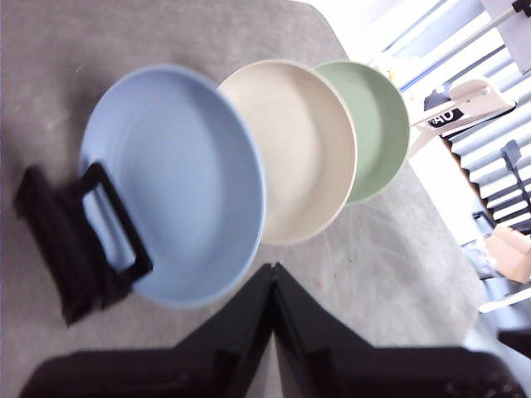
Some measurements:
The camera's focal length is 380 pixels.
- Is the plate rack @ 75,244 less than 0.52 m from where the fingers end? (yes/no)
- yes
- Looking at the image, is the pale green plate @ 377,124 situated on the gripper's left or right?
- right
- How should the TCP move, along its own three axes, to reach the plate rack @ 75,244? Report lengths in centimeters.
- left by 17.4 cm, down by 8.4 cm, forward by 19.6 cm
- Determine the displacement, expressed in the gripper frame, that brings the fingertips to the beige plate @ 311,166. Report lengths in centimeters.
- right by 4.3 cm, down by 4.0 cm, forward by 29.8 cm
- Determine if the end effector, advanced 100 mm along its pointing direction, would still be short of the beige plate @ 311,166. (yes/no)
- yes
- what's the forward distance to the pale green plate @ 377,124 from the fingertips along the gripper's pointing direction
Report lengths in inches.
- 16.3 in
